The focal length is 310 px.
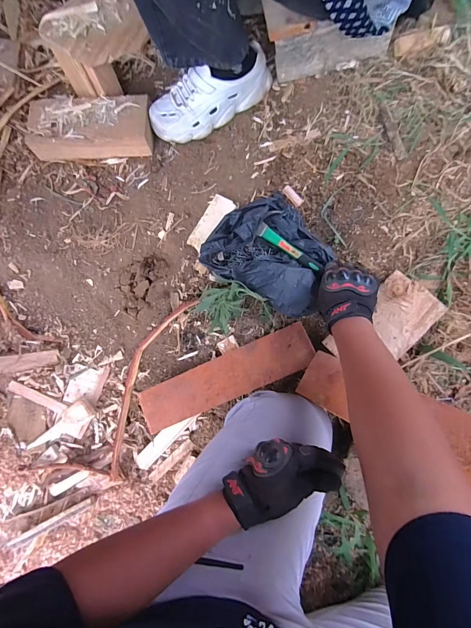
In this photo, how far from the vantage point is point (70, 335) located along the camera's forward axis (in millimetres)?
751

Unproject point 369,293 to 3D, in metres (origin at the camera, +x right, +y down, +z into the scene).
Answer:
(0.226, -0.035, 0.521)

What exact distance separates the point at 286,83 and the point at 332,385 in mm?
677

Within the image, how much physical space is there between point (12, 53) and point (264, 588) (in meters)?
1.198

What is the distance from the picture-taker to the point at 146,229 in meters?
0.711

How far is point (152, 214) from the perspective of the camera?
70.8 centimetres

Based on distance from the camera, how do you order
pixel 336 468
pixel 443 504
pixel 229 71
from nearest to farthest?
pixel 443 504 < pixel 336 468 < pixel 229 71

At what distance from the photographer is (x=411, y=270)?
614 mm

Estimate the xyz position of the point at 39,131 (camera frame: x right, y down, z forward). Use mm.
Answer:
(-419, -392, 663)

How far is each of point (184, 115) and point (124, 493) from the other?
2.933ft

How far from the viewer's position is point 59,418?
73.6 centimetres

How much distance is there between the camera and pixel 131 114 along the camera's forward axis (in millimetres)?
680

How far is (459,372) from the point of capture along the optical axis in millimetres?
562

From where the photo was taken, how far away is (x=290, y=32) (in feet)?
2.006

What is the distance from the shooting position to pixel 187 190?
0.704m

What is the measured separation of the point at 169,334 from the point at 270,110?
1.817 ft

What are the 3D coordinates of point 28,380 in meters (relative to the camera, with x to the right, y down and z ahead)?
(-0.490, 0.158, 0.732)

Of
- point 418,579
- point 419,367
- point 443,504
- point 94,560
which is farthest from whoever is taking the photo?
point 419,367

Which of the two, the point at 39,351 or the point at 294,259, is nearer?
the point at 294,259

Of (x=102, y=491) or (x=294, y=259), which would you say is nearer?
(x=294, y=259)

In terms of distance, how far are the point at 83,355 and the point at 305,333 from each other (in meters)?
0.527

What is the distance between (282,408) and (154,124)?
2.153 ft

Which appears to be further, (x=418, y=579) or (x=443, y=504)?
(x=443, y=504)
